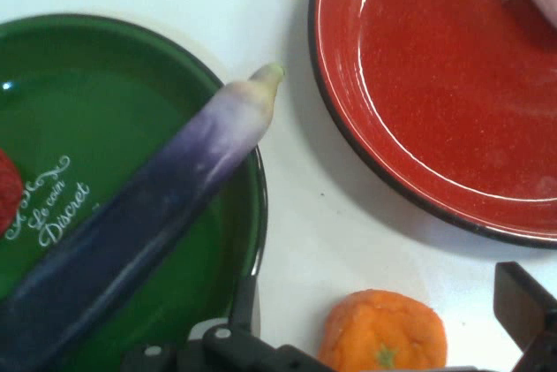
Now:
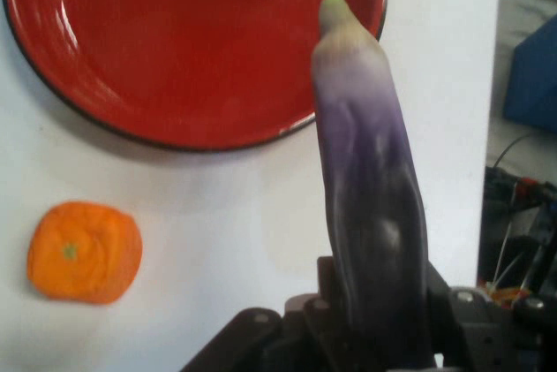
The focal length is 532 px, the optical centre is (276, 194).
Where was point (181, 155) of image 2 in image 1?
[482, 242]
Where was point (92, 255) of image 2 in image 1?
[413, 367]
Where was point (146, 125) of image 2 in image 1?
[456, 204]
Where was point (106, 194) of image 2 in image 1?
[392, 281]
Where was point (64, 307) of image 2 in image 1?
out of view
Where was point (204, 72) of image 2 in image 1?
[514, 145]
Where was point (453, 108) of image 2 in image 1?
out of view
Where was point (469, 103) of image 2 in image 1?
out of view
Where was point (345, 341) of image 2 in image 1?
on the gripper
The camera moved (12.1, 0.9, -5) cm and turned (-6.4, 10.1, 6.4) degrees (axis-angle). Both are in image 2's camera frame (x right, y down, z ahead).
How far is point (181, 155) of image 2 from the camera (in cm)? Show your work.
Same point in image 1: (482, 242)
Lens distortion: small
With the camera's turn undone = (482, 242) rotated by (6.4, -10.1, -6.4) degrees = (380, 165)
Disparity in x = 380 - 181 = 199 px
Pixels from centre = 380 - 276 = 104 px
Depth = (focal length * move right - pixels from centre * move ahead) / disparity = (532 * 12.1 - 104 * (-5)) / 199 = (6437.2 - (-520)) / 199 = 6957.2 / 199 = 35.0 cm
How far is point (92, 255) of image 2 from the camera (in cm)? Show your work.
Same point in image 1: (413, 367)
Lens distortion: small
With the camera's turn undone = (413, 367) rotated by (6.4, -10.1, -6.4) degrees = (328, 289)
Disparity in x = 328 - 92 = 236 px
Pixels from centre = 328 - 276 = 52 px
Depth = (focal length * move right - pixels from centre * move ahead) / disparity = (532 * 12.1 - 52 * (-5)) / 236 = (6437.2 - (-260)) / 236 = 6697.2 / 236 = 28.4 cm
